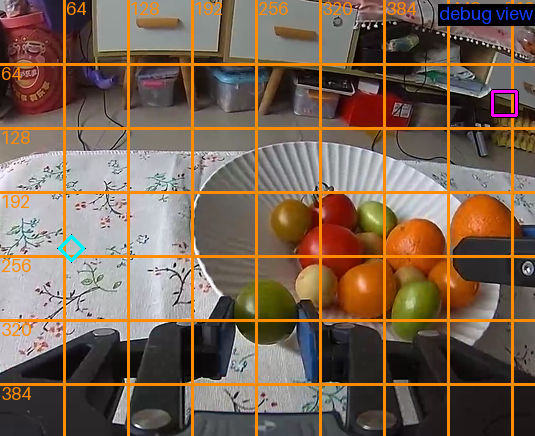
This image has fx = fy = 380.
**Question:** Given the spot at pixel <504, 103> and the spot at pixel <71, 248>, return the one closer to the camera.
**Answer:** The spot at pixel <71, 248>.

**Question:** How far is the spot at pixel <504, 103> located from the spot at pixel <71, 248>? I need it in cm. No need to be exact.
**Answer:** About 146 cm.

